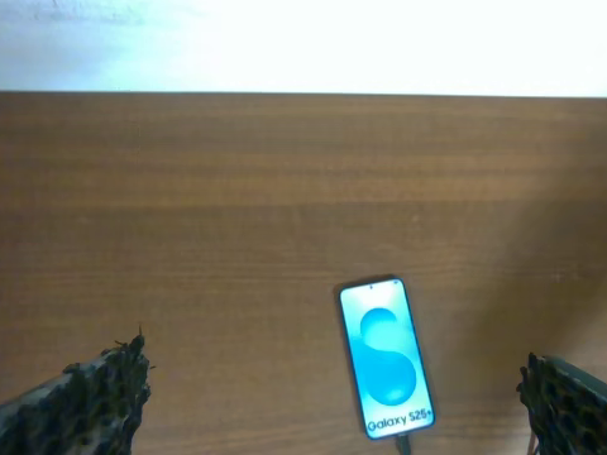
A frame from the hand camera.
Find the depth of the spot at pixel (192,128). Use centimetres. Number only.
=> 51.8
Where along the depth axis is the spot at pixel (602,353), counting from the camera (centimetres)? Number only.
=> 44.5
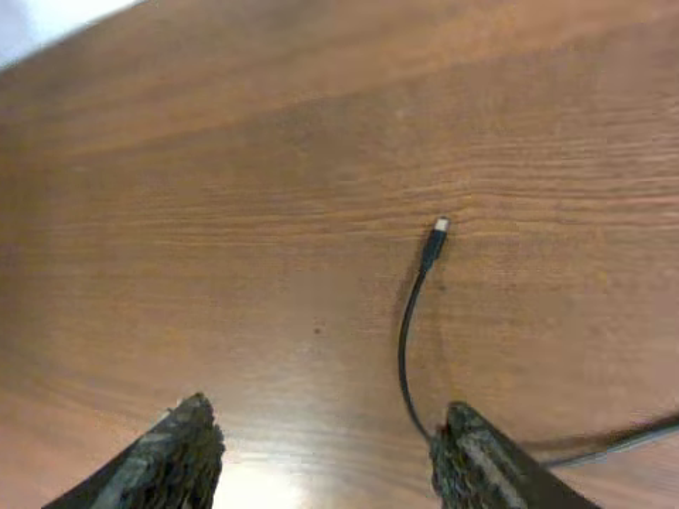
Find the depth of the spot at pixel (451,242). Use centimetres. Number only.
=> 28.5
Where along the depth axis is the spot at pixel (31,451), counting from the camera (centimetres)? Number only.
=> 53.0
